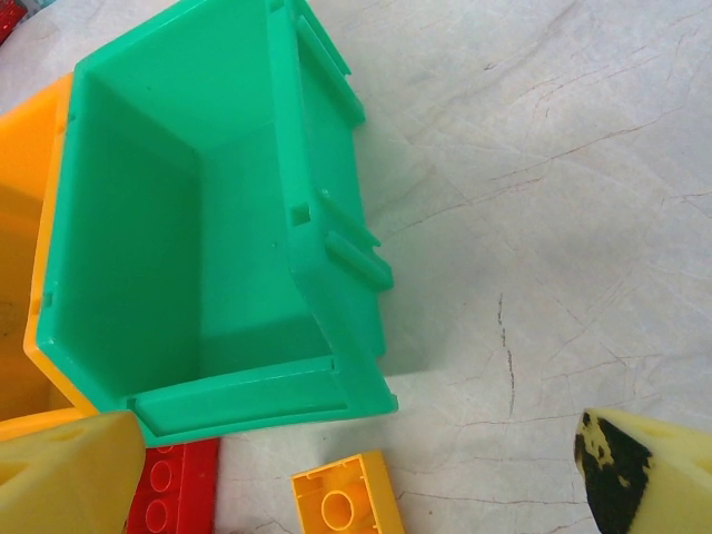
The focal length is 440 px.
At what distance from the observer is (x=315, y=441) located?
19.1cm

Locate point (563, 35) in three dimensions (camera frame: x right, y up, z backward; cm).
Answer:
(9.5, 10.4, -19.3)

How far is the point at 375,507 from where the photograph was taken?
0.150m

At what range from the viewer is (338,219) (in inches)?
5.72

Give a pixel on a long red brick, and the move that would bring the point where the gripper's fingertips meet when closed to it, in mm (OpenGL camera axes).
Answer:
(172, 484), offset (-80, -60, -98)

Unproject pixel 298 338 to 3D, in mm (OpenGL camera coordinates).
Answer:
(-24, -33, -206)

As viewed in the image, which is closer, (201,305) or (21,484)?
(21,484)

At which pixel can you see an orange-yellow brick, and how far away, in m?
[339,501], 0.159 m

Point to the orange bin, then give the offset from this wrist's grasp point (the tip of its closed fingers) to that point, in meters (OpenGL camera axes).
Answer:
[17, 224], offset (-0.217, 0.064, -0.187)

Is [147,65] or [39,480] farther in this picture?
[147,65]

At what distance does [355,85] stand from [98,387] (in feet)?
0.630

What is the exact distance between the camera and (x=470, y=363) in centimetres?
17.2

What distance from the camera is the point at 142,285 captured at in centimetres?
20.9

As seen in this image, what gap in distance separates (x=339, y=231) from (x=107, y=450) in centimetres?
9.0

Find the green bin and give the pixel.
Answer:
(211, 224)

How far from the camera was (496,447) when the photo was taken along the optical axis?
6.30 inches

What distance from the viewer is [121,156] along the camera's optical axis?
8.37 inches

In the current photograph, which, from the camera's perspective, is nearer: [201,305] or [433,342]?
[433,342]

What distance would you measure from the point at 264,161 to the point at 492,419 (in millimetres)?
176

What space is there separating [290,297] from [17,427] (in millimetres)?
148

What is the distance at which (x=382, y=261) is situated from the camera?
187mm
